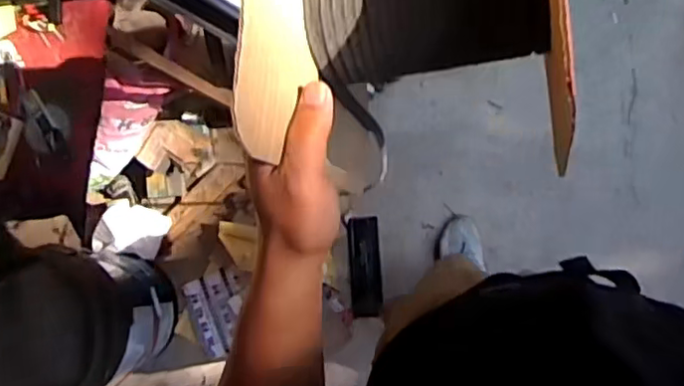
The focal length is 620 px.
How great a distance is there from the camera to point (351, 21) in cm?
41.5

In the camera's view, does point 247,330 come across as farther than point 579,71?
No

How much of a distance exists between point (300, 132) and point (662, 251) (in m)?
1.400

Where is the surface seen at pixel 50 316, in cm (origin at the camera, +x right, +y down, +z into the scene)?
(-69.9, 29.6, 148.1)

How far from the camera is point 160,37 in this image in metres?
1.453

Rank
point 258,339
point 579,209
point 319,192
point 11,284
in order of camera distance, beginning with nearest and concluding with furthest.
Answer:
1. point 319,192
2. point 258,339
3. point 11,284
4. point 579,209

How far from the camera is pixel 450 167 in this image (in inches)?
65.06

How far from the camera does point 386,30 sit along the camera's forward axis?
0.412m

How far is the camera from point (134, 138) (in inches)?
62.10

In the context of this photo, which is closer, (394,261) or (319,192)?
(319,192)

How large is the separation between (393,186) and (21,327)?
0.982m

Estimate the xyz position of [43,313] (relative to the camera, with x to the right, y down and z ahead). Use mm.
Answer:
(-712, 288, 1475)

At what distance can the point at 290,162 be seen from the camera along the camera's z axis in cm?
39.1

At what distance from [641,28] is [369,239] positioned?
2.862 feet

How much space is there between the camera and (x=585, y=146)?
1.570 metres

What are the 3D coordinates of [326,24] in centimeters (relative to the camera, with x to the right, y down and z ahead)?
(-1.0, -11.4, 42.0)

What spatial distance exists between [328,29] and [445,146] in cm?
125.1

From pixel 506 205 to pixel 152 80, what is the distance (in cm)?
95.7

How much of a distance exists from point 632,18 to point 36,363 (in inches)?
66.70

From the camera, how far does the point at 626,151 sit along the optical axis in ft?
5.101

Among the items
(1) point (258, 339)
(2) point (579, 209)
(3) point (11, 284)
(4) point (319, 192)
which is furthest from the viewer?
(2) point (579, 209)

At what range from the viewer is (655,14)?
5.044 feet
